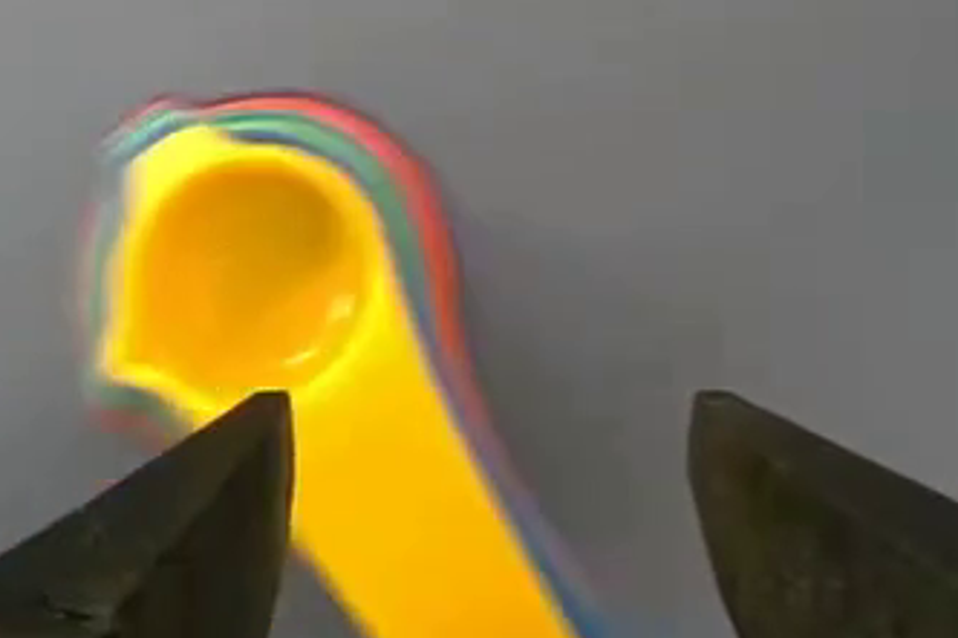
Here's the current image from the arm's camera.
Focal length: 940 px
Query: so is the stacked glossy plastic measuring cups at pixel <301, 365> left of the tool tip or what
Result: Yes
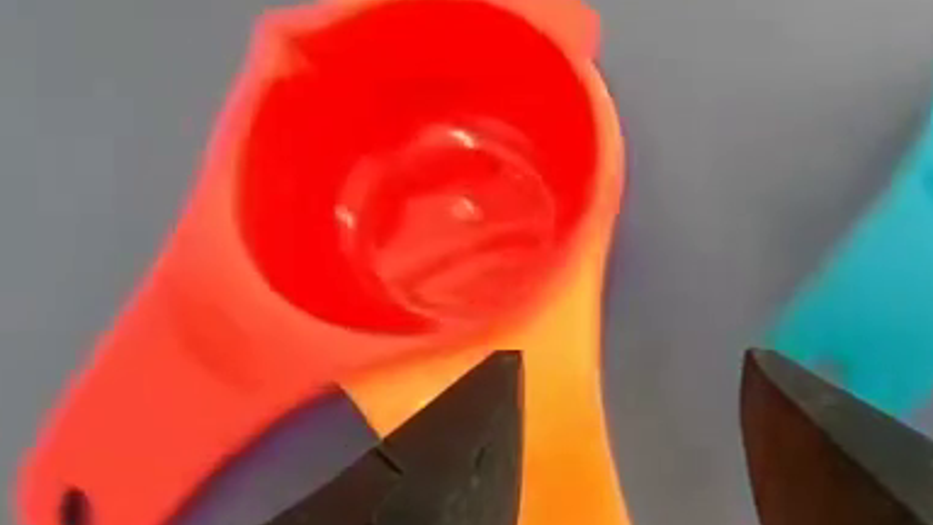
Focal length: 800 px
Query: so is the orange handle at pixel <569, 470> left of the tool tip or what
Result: Yes
